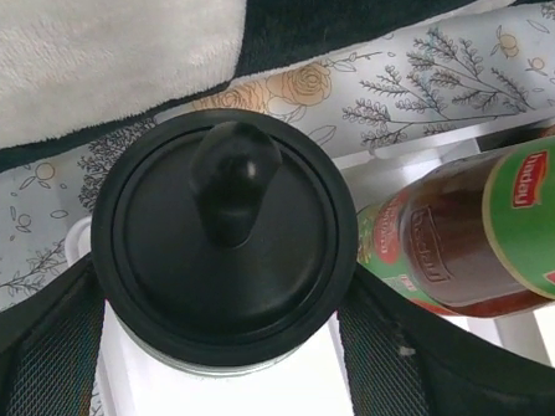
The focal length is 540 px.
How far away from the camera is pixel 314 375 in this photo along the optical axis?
0.25 meters

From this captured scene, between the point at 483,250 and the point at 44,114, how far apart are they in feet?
0.44

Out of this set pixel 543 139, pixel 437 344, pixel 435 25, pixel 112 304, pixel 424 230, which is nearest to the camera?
pixel 437 344

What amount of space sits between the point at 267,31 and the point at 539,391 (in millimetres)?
127

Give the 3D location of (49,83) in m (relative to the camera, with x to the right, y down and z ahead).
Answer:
(-0.066, -0.036, 0.147)

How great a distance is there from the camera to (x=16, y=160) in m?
0.20

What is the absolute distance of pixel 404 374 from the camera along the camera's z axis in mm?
95

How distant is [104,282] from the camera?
11.1cm

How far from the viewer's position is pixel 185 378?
24.3cm

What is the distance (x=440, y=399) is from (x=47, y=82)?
12.7 centimetres

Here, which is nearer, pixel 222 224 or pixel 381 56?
pixel 222 224

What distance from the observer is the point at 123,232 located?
0.367 feet

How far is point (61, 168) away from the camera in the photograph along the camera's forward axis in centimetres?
25.2

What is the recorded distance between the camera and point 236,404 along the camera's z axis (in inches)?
9.61

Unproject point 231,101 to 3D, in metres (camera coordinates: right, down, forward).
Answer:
(-0.024, -0.054, 0.271)

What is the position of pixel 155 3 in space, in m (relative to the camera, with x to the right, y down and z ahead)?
(-0.031, -0.052, 0.132)

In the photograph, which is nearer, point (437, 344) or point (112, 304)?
point (437, 344)

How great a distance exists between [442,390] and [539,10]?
29.8cm

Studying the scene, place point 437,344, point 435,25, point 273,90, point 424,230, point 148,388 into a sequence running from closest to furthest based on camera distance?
point 437,344, point 424,230, point 148,388, point 273,90, point 435,25

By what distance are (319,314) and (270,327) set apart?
0.01 metres

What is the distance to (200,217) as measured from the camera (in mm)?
105

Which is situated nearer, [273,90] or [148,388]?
[148,388]

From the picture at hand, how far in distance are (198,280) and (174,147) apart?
2.9cm
